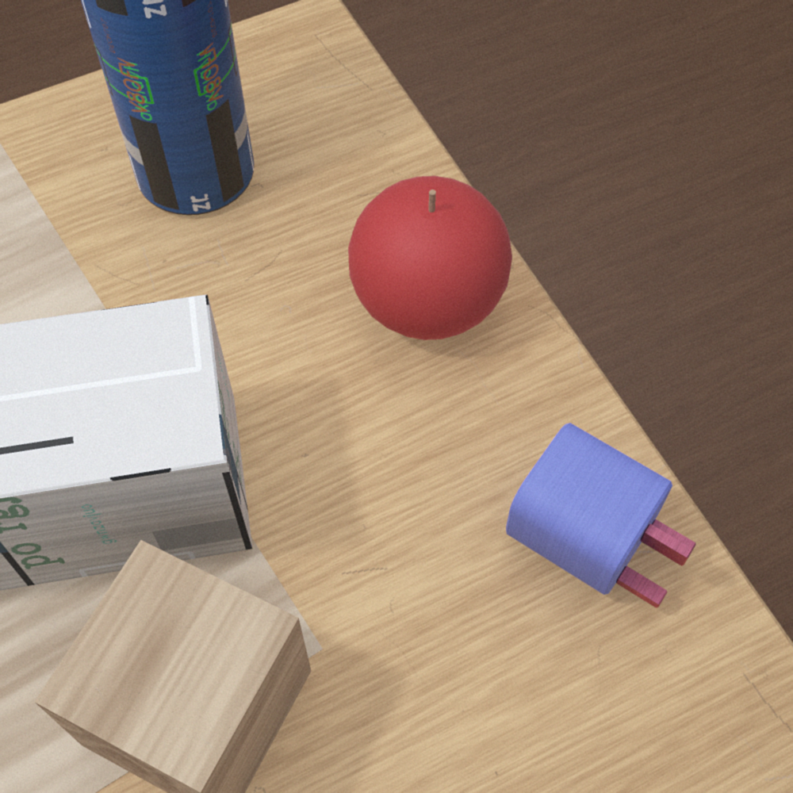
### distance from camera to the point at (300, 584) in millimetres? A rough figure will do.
408 millimeters or so.

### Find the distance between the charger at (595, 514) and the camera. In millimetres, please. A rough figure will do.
It's roughly 380 millimeters from the lens.

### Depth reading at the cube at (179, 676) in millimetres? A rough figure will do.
Depth: 333 millimeters.

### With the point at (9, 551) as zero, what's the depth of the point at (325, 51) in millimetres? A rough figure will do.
The point at (325, 51) sits 165 millimeters further back.

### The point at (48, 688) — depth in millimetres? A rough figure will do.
Looks like 331 millimeters.

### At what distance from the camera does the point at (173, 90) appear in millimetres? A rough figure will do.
Roughly 425 millimeters.

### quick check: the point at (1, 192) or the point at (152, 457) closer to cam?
It's the point at (152, 457).

